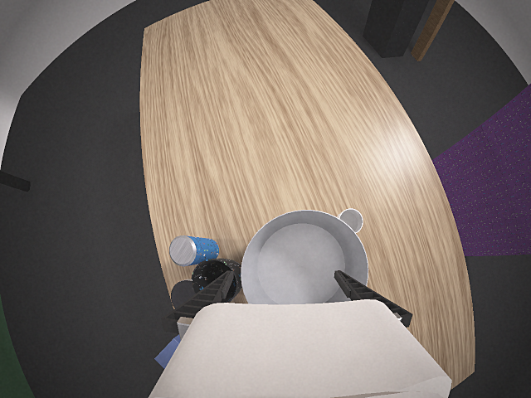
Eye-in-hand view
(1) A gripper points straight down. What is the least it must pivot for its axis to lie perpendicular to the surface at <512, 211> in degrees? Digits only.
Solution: 90
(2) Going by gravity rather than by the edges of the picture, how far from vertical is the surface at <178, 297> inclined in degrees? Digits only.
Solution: 90
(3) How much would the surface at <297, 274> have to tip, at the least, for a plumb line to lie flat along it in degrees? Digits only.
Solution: 90
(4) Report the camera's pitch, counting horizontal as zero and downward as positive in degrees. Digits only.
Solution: 77
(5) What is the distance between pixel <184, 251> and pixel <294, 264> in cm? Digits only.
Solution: 22.6
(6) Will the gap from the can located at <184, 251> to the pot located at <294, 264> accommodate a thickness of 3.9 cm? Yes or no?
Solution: yes
